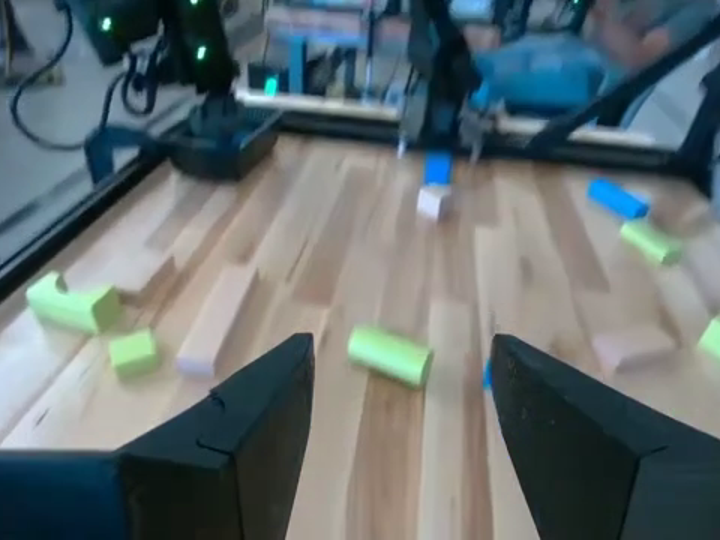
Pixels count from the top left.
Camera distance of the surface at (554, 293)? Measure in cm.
47.0 centimeters
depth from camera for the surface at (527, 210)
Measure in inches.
23.6 inches
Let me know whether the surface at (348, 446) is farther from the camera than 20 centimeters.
Yep
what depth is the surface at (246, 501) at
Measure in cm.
6.0 centimeters
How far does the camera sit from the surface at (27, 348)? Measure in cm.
37.8 centimeters
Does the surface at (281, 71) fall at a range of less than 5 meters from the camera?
Yep
